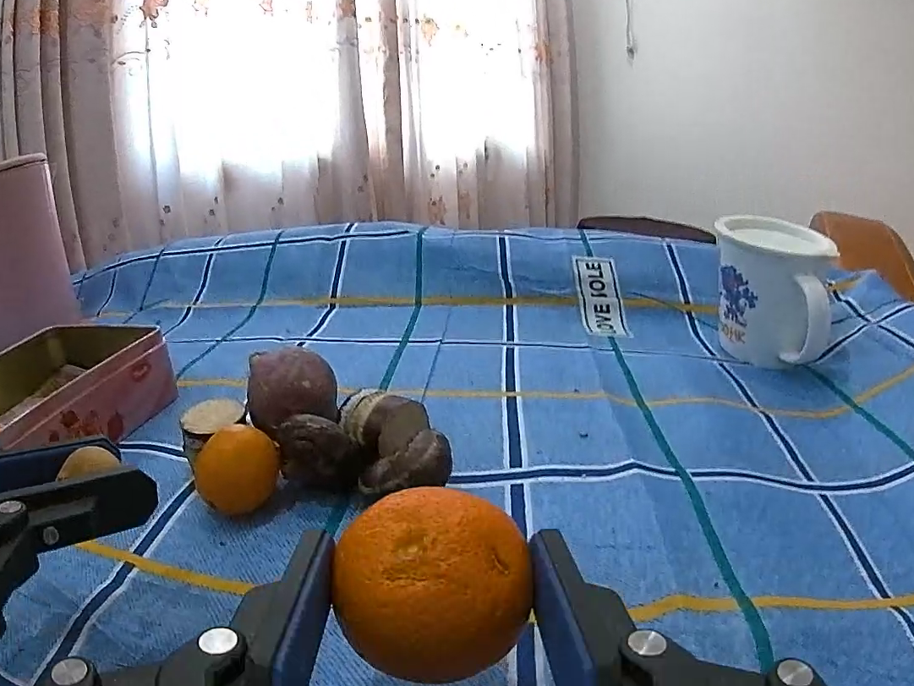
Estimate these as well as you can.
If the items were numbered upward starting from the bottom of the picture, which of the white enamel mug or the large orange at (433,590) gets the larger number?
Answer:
the white enamel mug
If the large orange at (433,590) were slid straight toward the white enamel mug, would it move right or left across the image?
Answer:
right
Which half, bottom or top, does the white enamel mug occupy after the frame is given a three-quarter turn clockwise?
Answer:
top
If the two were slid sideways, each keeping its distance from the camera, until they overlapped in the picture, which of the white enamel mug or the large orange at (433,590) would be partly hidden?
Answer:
the white enamel mug
